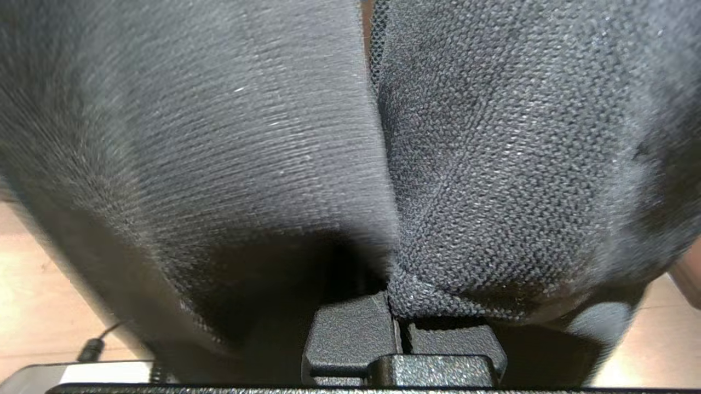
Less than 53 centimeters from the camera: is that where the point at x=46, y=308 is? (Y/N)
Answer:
N.
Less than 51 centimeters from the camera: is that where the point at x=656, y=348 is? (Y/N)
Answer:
N.
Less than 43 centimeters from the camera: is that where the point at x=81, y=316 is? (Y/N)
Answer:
N.
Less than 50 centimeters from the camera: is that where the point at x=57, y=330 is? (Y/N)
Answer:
N.
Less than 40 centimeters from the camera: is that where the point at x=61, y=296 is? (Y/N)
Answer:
N.
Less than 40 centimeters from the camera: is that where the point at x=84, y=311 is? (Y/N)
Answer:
N.
